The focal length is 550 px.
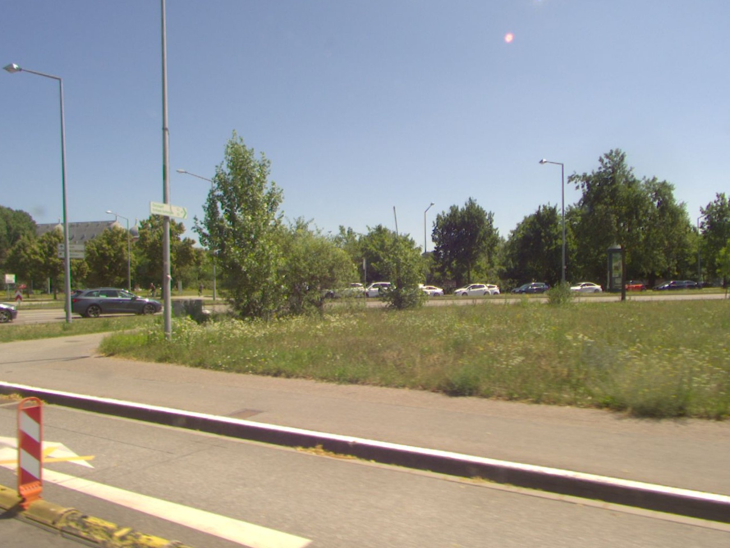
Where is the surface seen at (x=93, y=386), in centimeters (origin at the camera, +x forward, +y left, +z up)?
(835, 407, -163)

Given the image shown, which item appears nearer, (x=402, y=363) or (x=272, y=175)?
(x=402, y=363)

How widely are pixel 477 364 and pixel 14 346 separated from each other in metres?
12.8

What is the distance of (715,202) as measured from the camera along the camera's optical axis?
247ft

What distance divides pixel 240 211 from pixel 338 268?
417cm

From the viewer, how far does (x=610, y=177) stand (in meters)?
39.9

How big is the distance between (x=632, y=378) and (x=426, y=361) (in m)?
3.17

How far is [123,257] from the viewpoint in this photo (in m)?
70.4

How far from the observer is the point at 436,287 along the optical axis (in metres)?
69.1

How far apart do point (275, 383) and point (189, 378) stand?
152cm

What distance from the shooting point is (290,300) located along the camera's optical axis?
70.6ft

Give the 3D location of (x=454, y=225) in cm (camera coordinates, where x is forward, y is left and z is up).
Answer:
(6357, -1032, 540)

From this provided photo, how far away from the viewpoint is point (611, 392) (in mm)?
6215

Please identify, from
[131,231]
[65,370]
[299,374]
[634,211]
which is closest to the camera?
[299,374]

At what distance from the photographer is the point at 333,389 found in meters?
7.57

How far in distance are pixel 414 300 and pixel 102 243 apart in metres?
56.3

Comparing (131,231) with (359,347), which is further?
(131,231)

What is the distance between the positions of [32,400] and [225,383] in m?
2.80

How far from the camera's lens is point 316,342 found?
36.6 feet

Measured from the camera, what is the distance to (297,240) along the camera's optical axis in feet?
71.8

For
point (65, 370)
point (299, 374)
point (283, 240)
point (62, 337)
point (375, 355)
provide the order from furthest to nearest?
point (283, 240)
point (62, 337)
point (65, 370)
point (375, 355)
point (299, 374)

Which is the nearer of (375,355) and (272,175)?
(375,355)

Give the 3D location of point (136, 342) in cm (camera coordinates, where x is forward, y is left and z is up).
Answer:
(1245, 512, -149)
